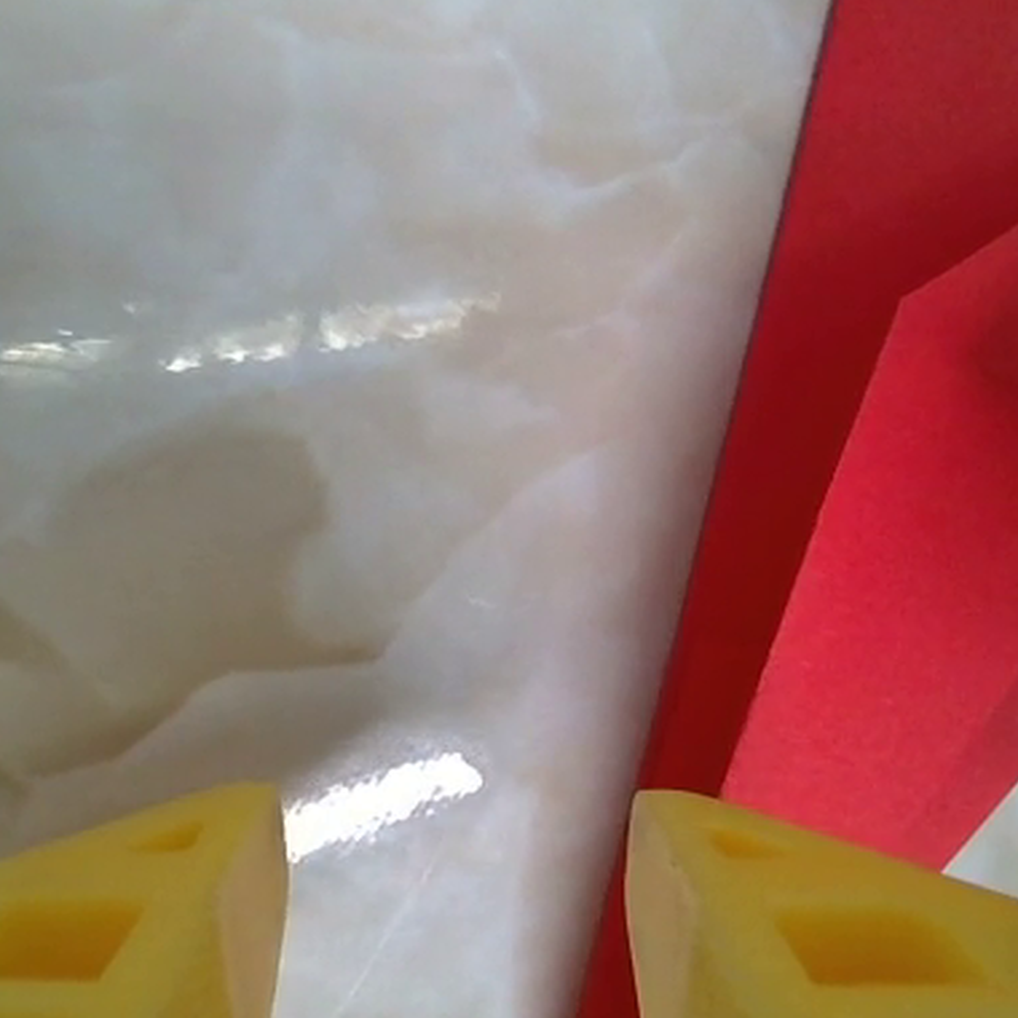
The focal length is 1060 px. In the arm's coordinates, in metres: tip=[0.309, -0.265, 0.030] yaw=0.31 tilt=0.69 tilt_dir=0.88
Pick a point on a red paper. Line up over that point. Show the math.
Red paper: pixel (1008, 49)
Going straight down, the gripper lands at: (371, 778)
Gap right in the picture ≈ 0.083 m
Gap up in the picture ≈ 0.080 m
Picture right, in the arm's axes = (cos(yaw), sin(yaw)) = (cos(0.31), sin(0.31)) = (0.952, 0.305)
Picture up, in the arm's axes = (-sin(yaw), cos(yaw)) = (-0.305, 0.952)
Move = gap right · picture right + gap up · picture up = 0.083 · (0.952, 0.305) + 0.080 · (-0.305, 0.952) = (0.055, 0.101) m
Goal = tip + move = (0.309, -0.265) + (0.055, 0.101) = (0.364, -0.164) m
Length of the move = √(0.055² + 0.101²) = 0.115 m
Lined up to begin with (within 0.02 m)? 0.115 ≥ 0.02, so no
